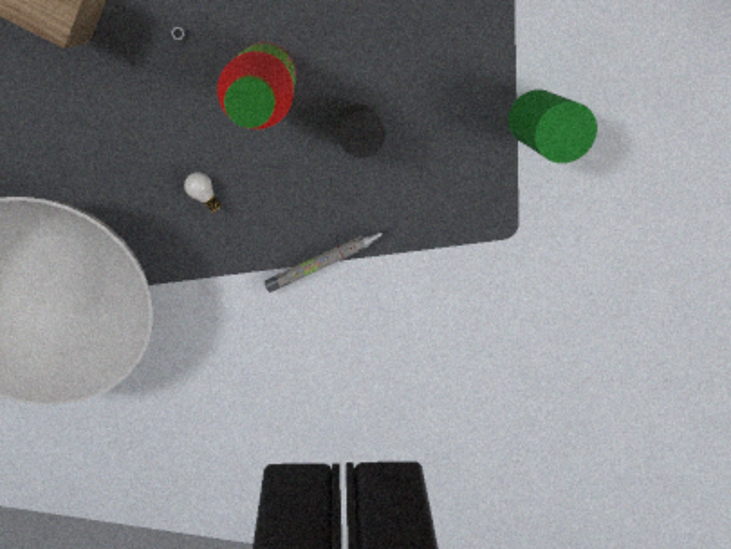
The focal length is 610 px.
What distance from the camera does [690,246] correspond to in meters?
0.60

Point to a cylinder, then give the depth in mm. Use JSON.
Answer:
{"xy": [360, 130], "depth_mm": 484}

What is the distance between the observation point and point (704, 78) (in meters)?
0.53

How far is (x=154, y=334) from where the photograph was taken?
1.927ft

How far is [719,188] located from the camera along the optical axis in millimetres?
577

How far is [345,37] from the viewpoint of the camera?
486 millimetres

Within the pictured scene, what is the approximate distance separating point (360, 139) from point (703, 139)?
0.31m

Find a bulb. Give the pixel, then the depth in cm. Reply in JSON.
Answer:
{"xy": [201, 190], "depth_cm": 50.7}

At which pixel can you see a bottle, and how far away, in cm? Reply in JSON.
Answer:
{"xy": [255, 93], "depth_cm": 35.1}

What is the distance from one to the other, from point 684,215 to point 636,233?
0.153ft

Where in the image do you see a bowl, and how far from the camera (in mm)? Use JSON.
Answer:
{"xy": [33, 300], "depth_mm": 555}

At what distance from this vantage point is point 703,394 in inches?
26.60

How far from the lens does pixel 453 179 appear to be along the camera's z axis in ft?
1.80

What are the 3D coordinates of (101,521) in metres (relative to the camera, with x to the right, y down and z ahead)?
(-0.290, 0.267, 0.678)

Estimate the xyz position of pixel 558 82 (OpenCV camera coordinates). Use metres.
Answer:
(0.165, -0.166, 0.520)

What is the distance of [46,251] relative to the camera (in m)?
0.54

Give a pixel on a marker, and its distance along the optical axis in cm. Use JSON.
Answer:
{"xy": [322, 260], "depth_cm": 55.7}
